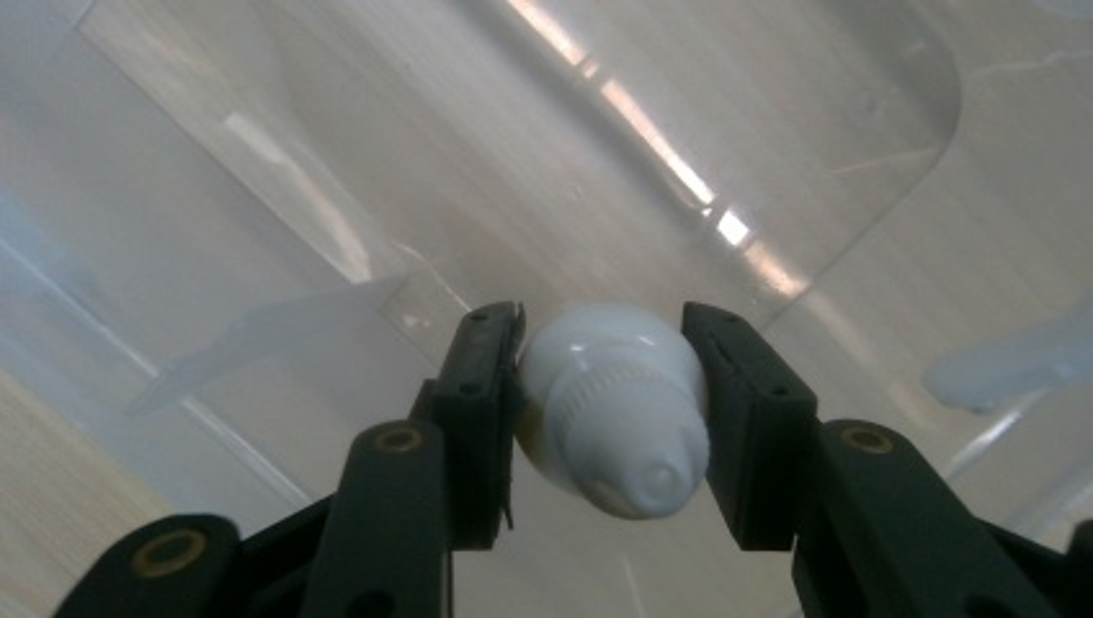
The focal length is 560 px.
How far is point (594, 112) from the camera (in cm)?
16.7
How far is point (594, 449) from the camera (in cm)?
7.2
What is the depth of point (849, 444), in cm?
6.8
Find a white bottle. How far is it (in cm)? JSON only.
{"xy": [612, 426], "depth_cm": 7.1}
